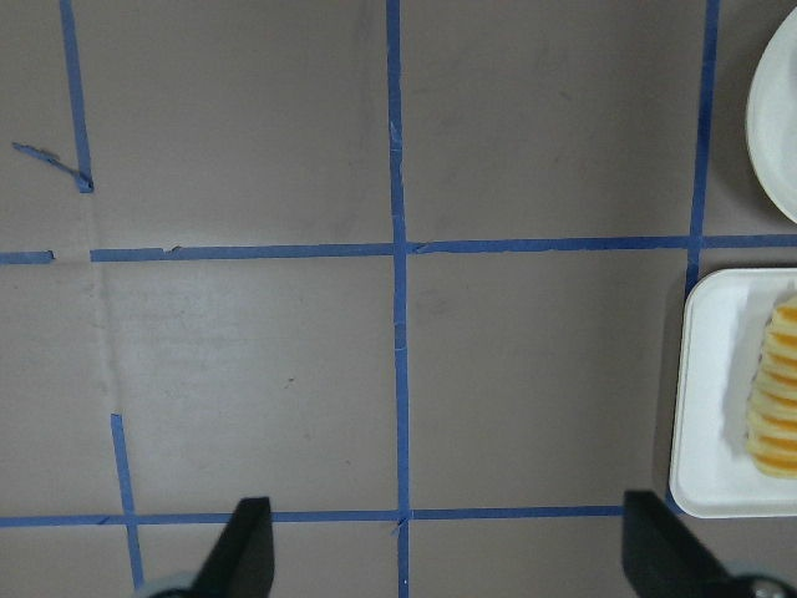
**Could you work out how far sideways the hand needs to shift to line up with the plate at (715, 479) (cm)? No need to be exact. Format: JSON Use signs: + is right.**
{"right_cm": 26}

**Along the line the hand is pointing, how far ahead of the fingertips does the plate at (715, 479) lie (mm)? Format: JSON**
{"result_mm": 335}

